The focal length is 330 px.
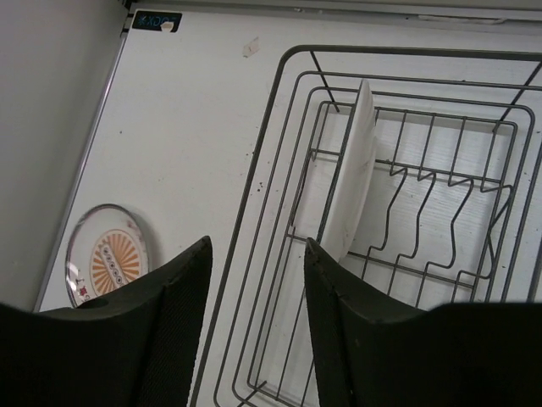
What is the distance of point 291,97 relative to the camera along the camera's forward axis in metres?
0.453

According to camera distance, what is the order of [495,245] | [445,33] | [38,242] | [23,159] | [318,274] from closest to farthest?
[318,274] < [495,245] < [445,33] < [23,159] < [38,242]

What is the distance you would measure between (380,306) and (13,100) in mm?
676

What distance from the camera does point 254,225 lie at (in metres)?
0.453

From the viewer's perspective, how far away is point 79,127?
2.077ft

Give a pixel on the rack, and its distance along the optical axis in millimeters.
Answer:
(279, 212), 439 millimeters

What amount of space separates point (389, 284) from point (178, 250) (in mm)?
300

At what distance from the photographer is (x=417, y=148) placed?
38.2 cm

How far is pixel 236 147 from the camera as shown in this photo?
1.570 feet

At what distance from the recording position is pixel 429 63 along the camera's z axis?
389 millimetres

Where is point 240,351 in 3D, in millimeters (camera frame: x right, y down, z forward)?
(-40, 190, 440)

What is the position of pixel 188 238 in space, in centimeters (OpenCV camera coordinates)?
(-12.3, 4.5, 49.3)

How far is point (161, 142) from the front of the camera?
1.755ft

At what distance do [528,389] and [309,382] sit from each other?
0.418 metres

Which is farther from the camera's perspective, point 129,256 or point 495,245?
point 129,256

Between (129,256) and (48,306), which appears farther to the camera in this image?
(48,306)

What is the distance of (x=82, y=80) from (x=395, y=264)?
641mm

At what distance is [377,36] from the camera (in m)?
0.418
